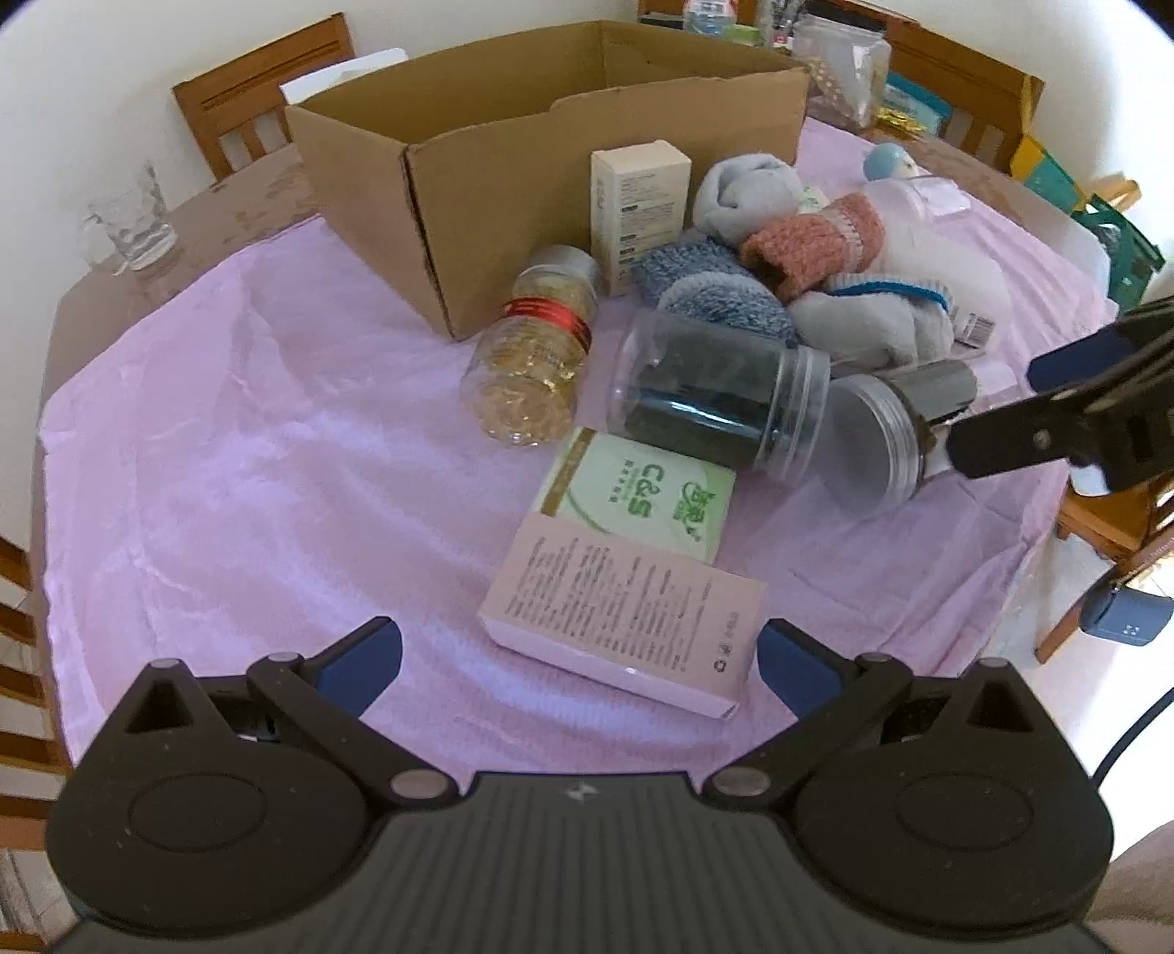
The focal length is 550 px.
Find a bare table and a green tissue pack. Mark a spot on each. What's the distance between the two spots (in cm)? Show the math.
Bare table: pixel (243, 191), depth ~ 44.7 cm
Green tissue pack: pixel (639, 496), depth ~ 18.8 cm
Difference in the image plane ~ 51.3 cm
Depth difference = 44.7 - 18.8 = 25.9 cm
Distance = sqrt(difference in the image plane**2 + depth difference**2) = sqrt(51.3**2 + 25.9**2) = 57.5 cm
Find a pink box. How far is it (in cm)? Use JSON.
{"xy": [624, 613], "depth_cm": 15.4}
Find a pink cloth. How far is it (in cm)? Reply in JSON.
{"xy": [243, 470], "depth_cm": 22.4}
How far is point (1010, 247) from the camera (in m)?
0.322
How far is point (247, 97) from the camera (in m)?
0.707
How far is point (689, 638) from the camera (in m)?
0.149
